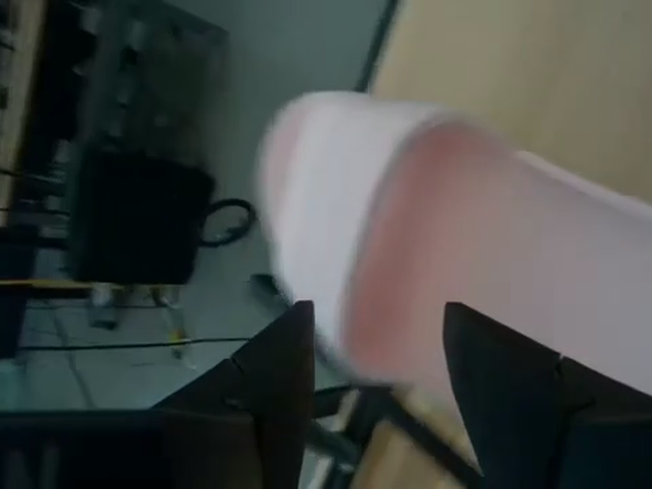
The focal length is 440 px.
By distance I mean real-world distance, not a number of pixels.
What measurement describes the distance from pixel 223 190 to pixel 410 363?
2.15 meters

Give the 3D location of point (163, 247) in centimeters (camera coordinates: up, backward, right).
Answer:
(-1.7, -215.3, -78.5)

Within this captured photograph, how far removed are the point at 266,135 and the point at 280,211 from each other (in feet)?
6.19

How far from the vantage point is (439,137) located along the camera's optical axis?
13.0 centimetres

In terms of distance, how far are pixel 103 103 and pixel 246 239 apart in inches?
40.43

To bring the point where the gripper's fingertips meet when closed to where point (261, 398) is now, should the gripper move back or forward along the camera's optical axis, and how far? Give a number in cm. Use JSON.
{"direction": "back", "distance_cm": 4.7}

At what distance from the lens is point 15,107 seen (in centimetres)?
195.9

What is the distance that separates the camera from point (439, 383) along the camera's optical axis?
15.1 cm

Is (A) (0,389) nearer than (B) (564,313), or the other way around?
(B) (564,313)

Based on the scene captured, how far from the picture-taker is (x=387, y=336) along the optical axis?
5.88 inches

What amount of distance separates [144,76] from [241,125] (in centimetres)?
99.1

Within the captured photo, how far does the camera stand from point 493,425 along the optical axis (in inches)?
3.06

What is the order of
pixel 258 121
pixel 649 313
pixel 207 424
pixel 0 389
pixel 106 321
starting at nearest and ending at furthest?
pixel 207 424 < pixel 649 313 < pixel 258 121 < pixel 106 321 < pixel 0 389

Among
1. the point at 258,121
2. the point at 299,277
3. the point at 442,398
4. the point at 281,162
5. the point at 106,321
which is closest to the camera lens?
the point at 442,398

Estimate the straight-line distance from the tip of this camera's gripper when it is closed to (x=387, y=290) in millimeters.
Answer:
36

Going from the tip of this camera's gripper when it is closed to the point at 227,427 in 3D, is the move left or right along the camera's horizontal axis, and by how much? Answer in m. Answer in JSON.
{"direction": "left", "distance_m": 0.024}

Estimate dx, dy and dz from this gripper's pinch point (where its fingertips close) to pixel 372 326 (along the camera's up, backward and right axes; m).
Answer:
(-0.007, -0.038, 0.002)

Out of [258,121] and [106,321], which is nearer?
[258,121]

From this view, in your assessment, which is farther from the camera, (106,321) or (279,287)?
(106,321)

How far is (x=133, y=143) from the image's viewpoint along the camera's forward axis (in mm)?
2724

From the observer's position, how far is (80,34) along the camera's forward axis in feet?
7.32

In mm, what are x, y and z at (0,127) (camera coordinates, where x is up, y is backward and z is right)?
(530, -2015, -1467)

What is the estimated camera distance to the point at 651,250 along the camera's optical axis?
110 mm

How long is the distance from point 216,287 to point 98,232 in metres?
0.57

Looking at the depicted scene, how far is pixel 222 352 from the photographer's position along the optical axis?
2031 mm

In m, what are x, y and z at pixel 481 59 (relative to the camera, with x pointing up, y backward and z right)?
(0.078, -0.183, 0.065)

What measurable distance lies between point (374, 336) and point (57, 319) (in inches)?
155.73
